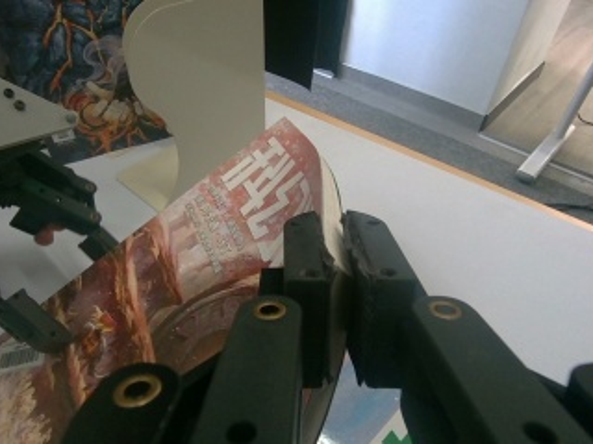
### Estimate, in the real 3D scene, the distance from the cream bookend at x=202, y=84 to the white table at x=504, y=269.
0.29 meters.

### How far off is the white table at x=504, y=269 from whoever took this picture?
0.34 meters.

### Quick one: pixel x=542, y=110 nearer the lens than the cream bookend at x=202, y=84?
Nope.

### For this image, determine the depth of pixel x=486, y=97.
1.62 meters.

